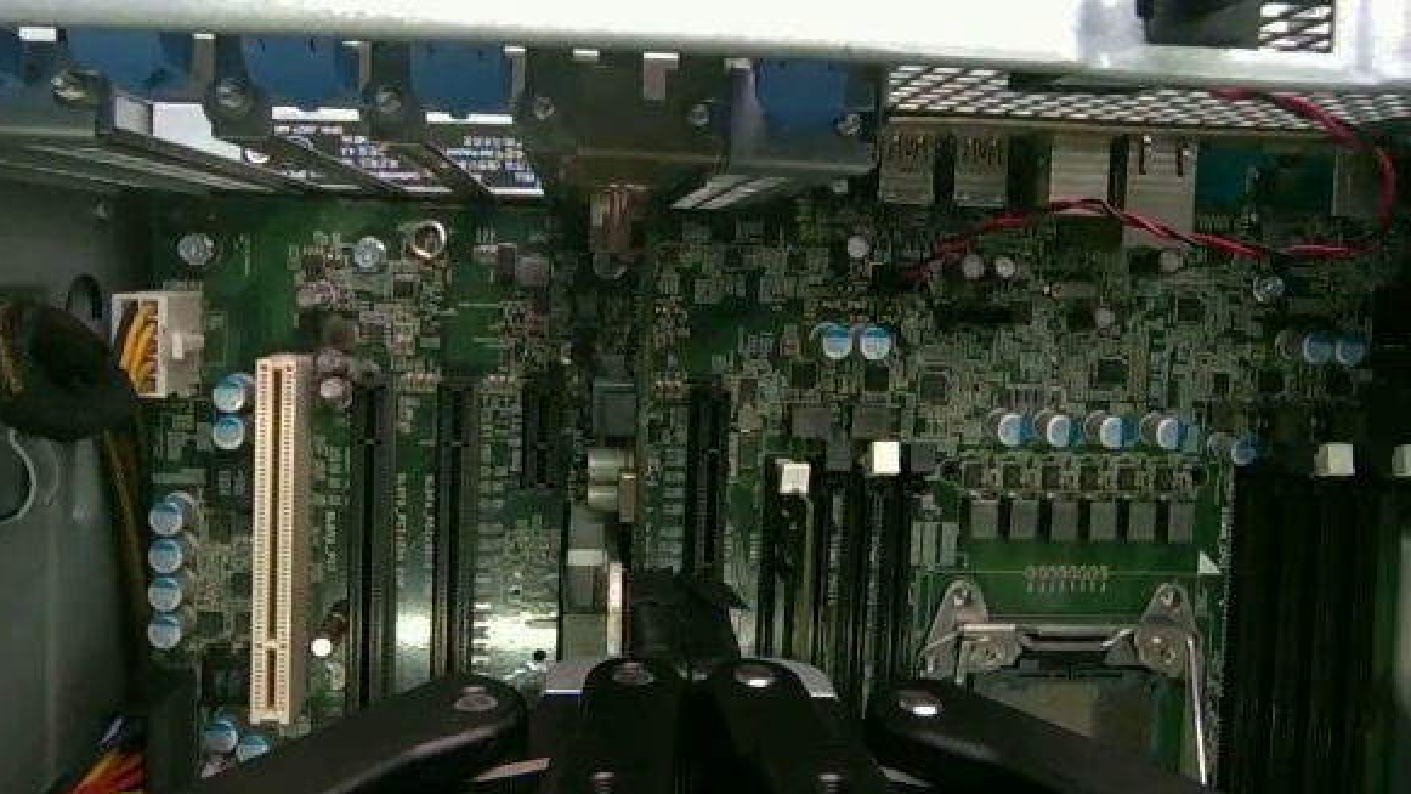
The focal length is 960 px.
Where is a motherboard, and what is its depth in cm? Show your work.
Position in the image: (965, 467)
Endpoints: (153, 476), (1377, 494)
Apparent size = √((1377 − 153)² + (494 − 476)²) = 1224 px
Real size ≈ 31.0 cm
Distance = focal length × real size ÷ apparent size = 960 × 31.0 ÷ 1224 = 24.3 cm
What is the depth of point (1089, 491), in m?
0.245
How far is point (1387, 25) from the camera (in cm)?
9.1
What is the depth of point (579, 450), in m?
0.237
